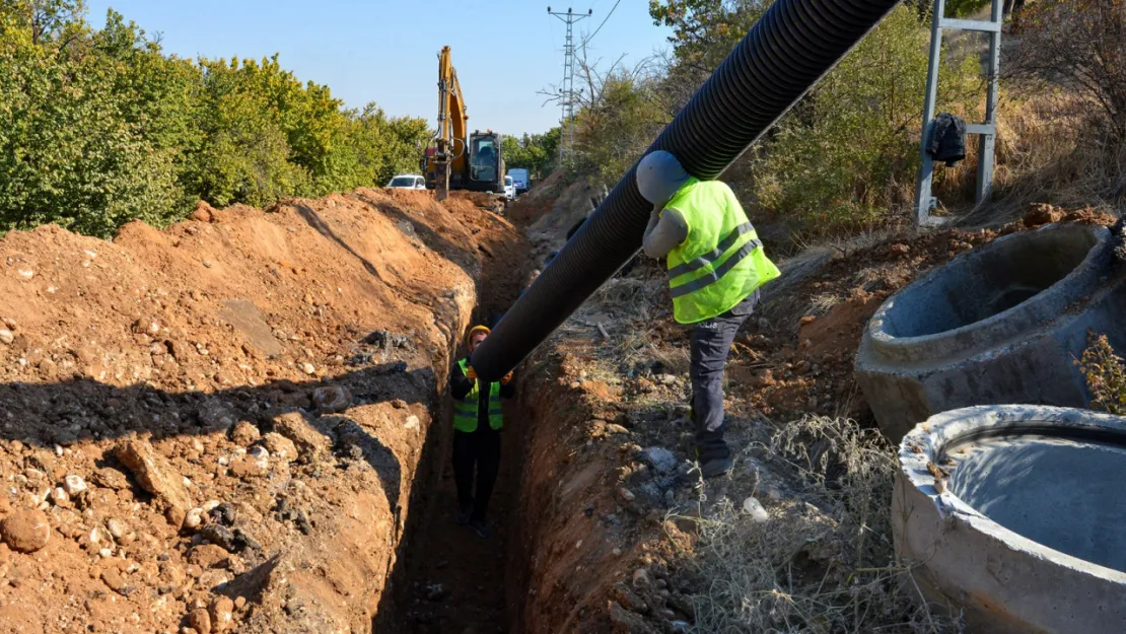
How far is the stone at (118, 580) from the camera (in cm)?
373.6
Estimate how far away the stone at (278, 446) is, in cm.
522.9
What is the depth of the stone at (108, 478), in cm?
419.5
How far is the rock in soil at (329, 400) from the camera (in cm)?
605.9
